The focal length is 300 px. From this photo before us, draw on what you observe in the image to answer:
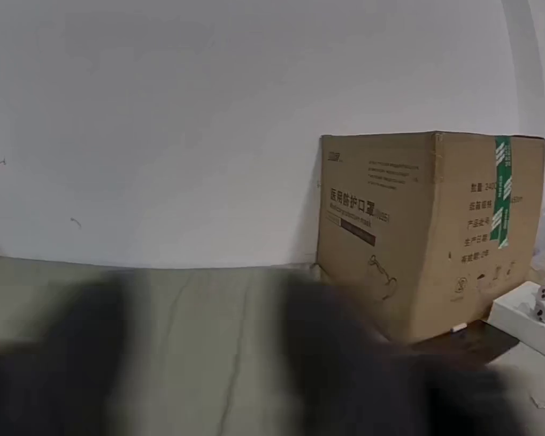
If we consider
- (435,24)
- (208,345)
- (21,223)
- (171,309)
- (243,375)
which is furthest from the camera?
(435,24)

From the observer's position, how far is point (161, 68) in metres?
0.93

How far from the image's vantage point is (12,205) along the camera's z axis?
2.934 ft

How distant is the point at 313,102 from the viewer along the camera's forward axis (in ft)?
3.61

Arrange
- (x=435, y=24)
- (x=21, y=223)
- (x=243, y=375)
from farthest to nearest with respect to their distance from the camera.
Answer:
(x=435, y=24) → (x=21, y=223) → (x=243, y=375)

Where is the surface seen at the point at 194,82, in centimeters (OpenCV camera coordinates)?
(-26.6, -47.8, 97.2)

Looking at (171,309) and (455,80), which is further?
(455,80)

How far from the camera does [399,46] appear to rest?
112.7 cm

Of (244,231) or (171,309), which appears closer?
(171,309)

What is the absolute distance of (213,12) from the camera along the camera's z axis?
36.27 inches

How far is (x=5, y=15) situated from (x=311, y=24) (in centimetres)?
128.9

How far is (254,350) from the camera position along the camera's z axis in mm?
679

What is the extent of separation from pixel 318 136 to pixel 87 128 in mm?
872

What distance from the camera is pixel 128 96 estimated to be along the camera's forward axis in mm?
922

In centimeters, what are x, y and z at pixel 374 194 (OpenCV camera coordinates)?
(28.4, -5.5, 82.8)

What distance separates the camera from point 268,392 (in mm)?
546

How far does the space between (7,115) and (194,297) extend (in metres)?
0.99

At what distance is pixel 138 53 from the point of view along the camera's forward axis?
0.89 metres

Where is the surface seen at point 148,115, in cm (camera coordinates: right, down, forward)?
(-43.2, -35.5, 95.8)

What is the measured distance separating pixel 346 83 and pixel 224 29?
0.52 m

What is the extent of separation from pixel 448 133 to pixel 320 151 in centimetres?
61.4

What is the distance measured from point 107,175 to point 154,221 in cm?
24.5

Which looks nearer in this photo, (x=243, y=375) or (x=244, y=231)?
(x=243, y=375)
